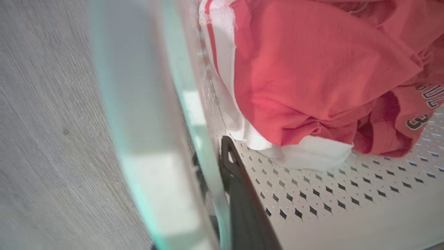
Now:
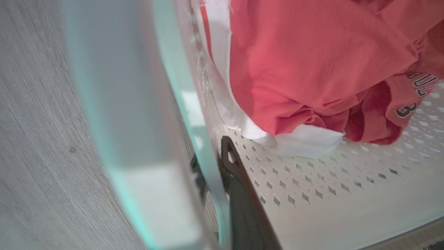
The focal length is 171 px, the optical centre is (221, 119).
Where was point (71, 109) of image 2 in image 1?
[63, 89]
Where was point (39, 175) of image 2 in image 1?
[34, 159]
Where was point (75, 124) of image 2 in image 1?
[66, 104]
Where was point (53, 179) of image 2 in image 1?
[48, 163]
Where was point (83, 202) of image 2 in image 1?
[79, 186]
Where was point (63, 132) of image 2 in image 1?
[55, 113]
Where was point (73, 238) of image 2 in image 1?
[72, 225]
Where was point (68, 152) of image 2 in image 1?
[62, 134]
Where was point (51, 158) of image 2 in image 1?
[45, 141]
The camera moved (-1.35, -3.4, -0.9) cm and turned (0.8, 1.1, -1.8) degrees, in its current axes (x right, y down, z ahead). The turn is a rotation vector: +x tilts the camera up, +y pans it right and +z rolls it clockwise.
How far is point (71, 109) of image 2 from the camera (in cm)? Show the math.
Match in image 1: (63, 89)
Lens distortion: too large to triangulate
Depth: about 25.0 cm
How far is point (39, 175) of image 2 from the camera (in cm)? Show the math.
Match in image 1: (34, 159)
Lens distortion: too large to triangulate
Depth: about 27.4 cm
